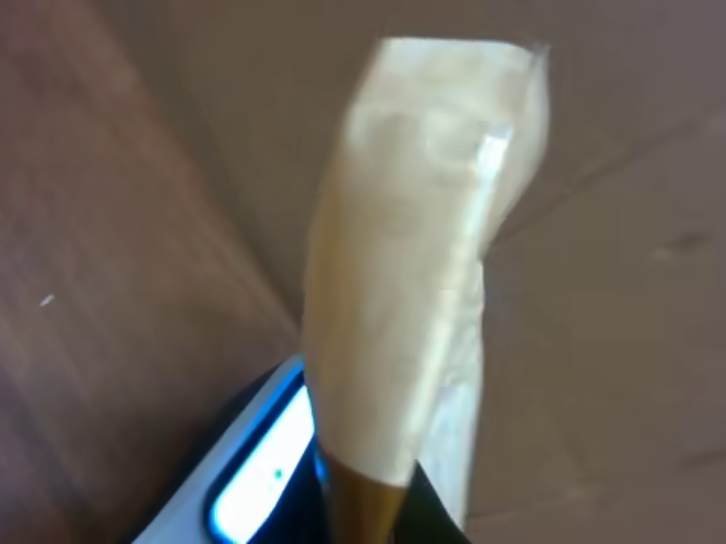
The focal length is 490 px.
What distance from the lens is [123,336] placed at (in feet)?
0.87

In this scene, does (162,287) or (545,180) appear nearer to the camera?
(545,180)

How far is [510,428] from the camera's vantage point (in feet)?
0.93

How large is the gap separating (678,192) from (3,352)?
310 mm

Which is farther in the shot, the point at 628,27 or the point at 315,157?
the point at 315,157

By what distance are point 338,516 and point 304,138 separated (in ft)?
0.92

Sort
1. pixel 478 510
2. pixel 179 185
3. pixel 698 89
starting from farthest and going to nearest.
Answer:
pixel 179 185
pixel 478 510
pixel 698 89

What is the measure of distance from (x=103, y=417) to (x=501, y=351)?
8.20 inches

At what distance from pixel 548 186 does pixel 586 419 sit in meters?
0.12

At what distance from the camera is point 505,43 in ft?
0.76

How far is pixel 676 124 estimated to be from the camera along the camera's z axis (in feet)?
0.66

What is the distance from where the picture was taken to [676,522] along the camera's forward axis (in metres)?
0.24

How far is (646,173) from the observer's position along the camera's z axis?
0.21 metres

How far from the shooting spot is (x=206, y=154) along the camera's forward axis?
365mm

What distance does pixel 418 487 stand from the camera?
0.226 ft

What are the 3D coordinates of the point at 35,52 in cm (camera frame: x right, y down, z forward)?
(-21.2, -14.3, 31.9)

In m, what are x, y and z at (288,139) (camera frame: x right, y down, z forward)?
(-0.049, -0.087, 0.321)

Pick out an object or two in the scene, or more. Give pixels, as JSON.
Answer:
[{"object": "packet", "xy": [415, 272]}]
